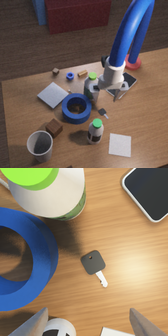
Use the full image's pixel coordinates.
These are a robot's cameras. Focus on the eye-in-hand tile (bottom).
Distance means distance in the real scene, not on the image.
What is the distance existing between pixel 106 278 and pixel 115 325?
0.231 feet

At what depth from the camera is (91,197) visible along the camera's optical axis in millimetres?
220

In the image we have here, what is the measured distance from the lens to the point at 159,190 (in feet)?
0.69

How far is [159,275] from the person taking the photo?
23.2 centimetres

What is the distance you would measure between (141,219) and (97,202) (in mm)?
60

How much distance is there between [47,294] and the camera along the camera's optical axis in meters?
0.24

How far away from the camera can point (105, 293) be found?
0.24 meters

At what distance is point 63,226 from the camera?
0.743ft

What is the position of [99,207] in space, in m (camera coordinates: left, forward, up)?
(-0.020, 0.222, 0.057)

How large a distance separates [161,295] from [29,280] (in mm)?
175

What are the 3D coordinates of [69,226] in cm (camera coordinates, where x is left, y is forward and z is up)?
(1.8, 22.6, 3.3)

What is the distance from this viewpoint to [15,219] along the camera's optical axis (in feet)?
0.59

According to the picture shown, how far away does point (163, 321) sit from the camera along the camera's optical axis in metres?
0.24

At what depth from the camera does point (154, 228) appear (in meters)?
0.22

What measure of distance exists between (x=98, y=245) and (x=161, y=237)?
0.08 m

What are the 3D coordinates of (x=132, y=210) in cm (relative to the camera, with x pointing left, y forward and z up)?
(-6.2, 22.1, 5.3)
